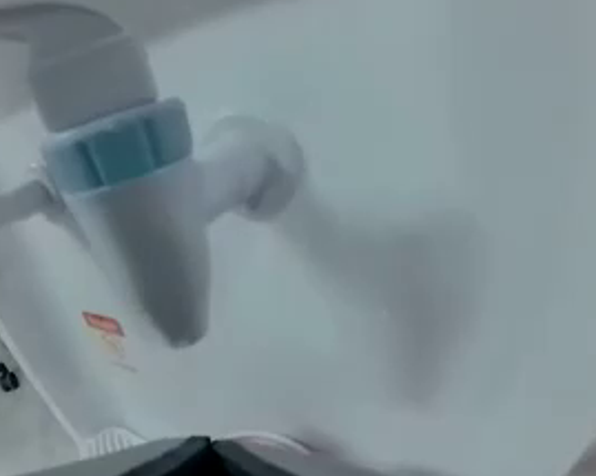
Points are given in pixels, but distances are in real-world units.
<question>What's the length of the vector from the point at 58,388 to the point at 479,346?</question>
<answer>About 0.251 meters</answer>
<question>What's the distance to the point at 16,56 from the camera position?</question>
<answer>About 0.092 meters</answer>
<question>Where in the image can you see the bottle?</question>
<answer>Not visible</answer>
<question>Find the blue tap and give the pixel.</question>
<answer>134,195</answer>
